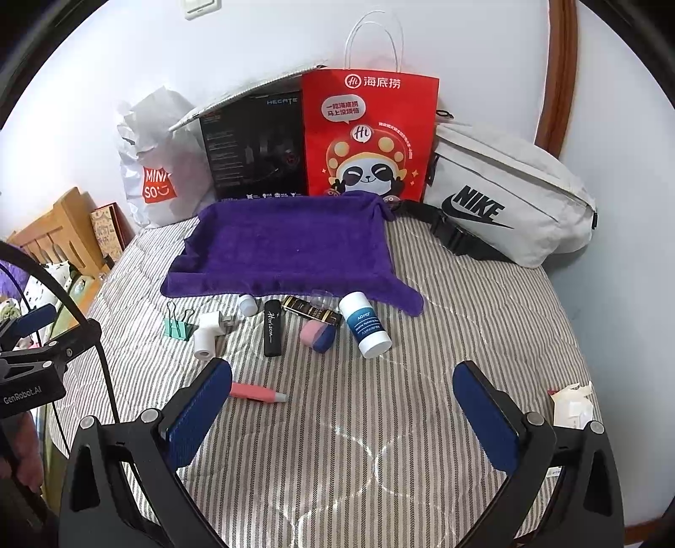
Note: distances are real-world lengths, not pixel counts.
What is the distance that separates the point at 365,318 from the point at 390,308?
0.064 meters

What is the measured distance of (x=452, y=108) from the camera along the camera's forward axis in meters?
0.411

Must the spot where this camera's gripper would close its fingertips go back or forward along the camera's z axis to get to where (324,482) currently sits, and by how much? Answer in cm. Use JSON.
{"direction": "forward", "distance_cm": 6.9}

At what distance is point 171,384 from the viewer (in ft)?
0.846

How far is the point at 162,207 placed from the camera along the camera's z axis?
0.438 m

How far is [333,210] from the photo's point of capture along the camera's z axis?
47.0 cm

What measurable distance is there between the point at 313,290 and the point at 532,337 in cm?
32.7

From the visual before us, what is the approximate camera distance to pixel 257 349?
11.82 inches

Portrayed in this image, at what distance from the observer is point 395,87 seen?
33.0 centimetres

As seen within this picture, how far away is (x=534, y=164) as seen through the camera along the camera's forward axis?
29.5 cm

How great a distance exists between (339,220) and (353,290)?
18.1 cm

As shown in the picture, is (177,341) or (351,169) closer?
(177,341)

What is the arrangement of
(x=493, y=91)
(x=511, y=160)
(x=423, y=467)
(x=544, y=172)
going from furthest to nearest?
(x=493, y=91), (x=511, y=160), (x=544, y=172), (x=423, y=467)

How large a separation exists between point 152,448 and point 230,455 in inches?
8.70

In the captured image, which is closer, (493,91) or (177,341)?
(177,341)

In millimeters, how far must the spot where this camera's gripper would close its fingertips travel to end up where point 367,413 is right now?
155

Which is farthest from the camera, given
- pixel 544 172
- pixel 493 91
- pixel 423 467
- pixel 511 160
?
pixel 493 91

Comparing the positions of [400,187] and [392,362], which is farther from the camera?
[400,187]

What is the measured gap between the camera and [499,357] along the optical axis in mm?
286

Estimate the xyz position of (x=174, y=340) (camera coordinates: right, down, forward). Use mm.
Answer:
(-238, 77, 303)

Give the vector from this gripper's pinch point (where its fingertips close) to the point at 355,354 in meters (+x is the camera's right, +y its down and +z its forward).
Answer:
(0.013, 0.044, 0.169)

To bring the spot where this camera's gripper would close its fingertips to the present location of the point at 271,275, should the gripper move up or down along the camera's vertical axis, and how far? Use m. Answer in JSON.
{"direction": "up", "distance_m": 0.051}

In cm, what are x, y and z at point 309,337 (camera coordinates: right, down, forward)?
(-3.9, 6.0, 29.6)

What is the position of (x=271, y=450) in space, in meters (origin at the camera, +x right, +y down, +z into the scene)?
(-0.073, 0.167, 0.218)

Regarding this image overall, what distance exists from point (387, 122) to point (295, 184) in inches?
8.70

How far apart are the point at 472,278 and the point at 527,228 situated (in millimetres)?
136

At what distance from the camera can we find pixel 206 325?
293mm
